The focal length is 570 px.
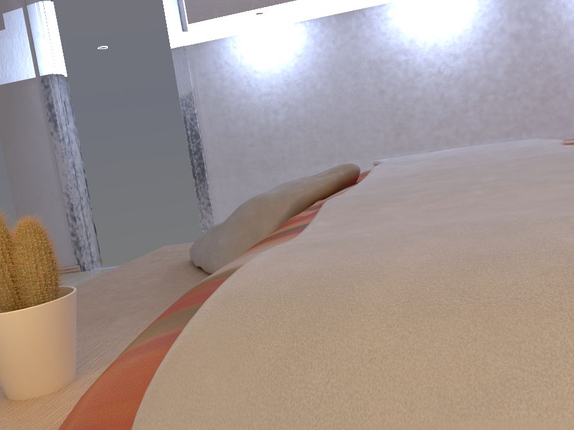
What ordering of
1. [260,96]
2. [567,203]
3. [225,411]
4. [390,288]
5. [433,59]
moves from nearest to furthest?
[225,411] → [390,288] → [567,203] → [433,59] → [260,96]

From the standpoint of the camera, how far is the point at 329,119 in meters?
3.32

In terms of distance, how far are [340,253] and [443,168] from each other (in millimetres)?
801

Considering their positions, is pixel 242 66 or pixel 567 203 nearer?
pixel 567 203

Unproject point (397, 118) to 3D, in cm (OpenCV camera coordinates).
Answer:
(62, -55, 322)

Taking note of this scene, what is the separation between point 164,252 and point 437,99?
73.7 inches

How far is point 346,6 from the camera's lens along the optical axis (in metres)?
3.20

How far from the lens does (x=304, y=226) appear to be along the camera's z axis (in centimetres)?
79

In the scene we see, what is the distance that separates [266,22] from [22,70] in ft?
5.50

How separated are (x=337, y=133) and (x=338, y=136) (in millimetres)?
17

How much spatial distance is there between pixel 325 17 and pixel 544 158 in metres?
2.43

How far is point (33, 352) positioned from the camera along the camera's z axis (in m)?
0.79

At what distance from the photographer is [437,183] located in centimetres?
85

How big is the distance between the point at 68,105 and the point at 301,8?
1691 mm

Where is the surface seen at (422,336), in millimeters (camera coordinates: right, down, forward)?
(77, 69, 325)

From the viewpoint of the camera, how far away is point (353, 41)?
3.22 meters

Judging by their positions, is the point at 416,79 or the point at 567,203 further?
the point at 416,79

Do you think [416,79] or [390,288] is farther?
[416,79]

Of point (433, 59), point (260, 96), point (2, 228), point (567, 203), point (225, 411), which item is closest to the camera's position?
point (225, 411)

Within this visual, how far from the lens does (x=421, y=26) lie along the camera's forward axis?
3.12 meters

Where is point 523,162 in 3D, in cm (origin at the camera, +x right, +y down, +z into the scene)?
(43, -10, 103)

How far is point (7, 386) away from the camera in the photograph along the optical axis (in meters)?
0.81

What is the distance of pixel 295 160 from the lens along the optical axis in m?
3.40
